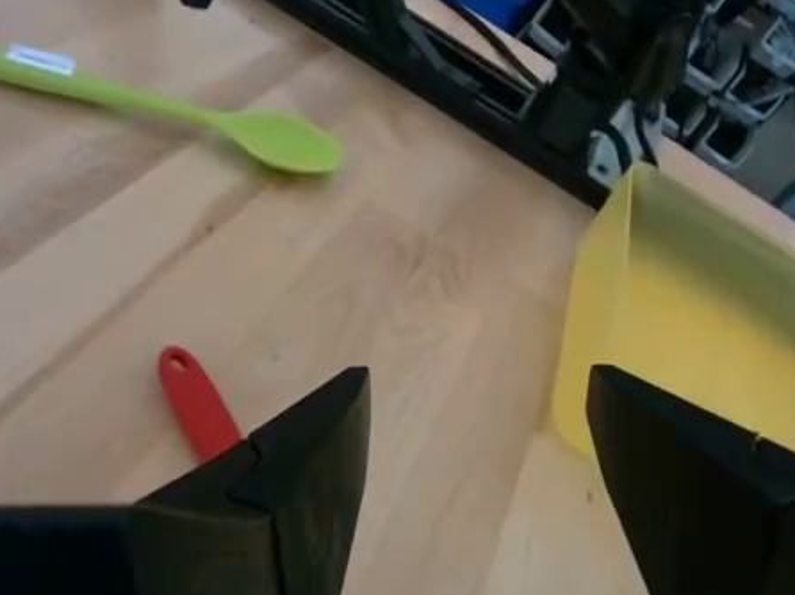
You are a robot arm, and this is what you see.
aim check on the red spoon at (202,414), tolerance 2 inches
(A) Yes (B) No
Answer:
B
aim check on the green spoon at (282,138), tolerance 2 inches
(A) No (B) Yes
Answer:
A
Is the red spoon at (202,414) still farther away than 5.9 inches along the line the tool tip is pointing?
(A) Yes (B) No
Answer:
B
What distance along the pointing axis separates the jaws from the green spoon at (282,138)?
(A) 5.5 inches (B) 9.5 inches
Answer:
B
